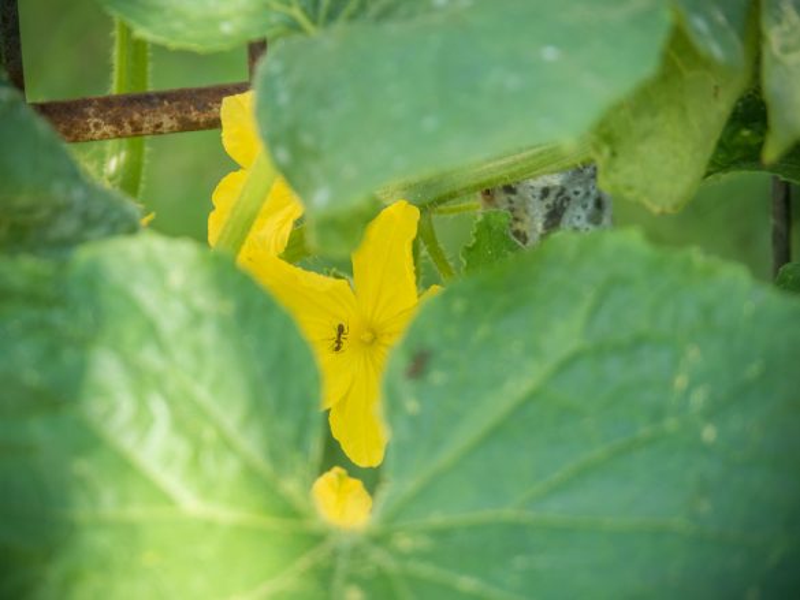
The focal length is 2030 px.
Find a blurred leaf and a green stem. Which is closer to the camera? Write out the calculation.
Blurred leaf: pixel (668, 129), depth ≈ 43.1 cm
Green stem: pixel (487, 174), depth ≈ 49.8 cm
Comparison: 43.1 < 49.8
Closer to the camera: blurred leaf
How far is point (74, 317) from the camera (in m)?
0.382
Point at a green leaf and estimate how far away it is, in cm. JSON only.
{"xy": [591, 433], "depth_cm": 39.0}
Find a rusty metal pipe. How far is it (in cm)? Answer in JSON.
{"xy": [138, 112], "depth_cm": 50.3}
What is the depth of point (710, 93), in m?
0.428
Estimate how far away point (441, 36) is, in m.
0.376
